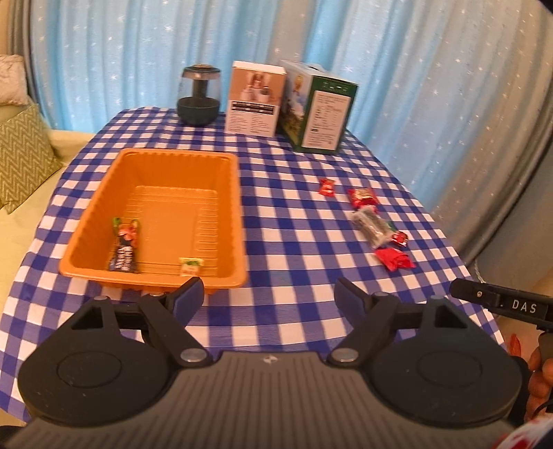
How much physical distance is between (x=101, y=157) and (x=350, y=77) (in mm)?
791

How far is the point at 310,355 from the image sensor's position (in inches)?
2.36

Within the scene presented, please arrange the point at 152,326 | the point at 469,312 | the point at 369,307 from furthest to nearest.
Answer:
the point at 469,312, the point at 369,307, the point at 152,326

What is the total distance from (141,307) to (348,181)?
547mm

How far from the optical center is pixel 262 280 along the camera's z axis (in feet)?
1.103

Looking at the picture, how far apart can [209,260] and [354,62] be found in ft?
2.584

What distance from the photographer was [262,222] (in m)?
0.420

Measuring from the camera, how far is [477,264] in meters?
1.033

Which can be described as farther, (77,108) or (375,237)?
(77,108)

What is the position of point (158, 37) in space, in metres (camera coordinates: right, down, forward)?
(-0.415, -0.678, 0.724)

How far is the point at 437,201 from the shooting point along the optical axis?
1130 millimetres

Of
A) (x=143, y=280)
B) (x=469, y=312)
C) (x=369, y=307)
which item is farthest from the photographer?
(x=469, y=312)

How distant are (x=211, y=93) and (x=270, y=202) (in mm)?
385

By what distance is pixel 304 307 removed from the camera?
314 mm

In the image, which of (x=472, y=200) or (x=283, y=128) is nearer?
(x=283, y=128)

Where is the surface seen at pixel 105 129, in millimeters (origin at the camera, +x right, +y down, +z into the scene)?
(-451, -246, 575)

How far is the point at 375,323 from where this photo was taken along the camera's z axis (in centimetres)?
7.3

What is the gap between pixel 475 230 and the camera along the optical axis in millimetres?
1029

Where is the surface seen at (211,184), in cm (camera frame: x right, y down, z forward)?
(-10.4, -6.1, 45.2)

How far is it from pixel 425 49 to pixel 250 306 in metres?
0.977

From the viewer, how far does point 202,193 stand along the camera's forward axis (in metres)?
0.446

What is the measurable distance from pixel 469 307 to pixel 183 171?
0.573m

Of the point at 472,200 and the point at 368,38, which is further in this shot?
the point at 472,200
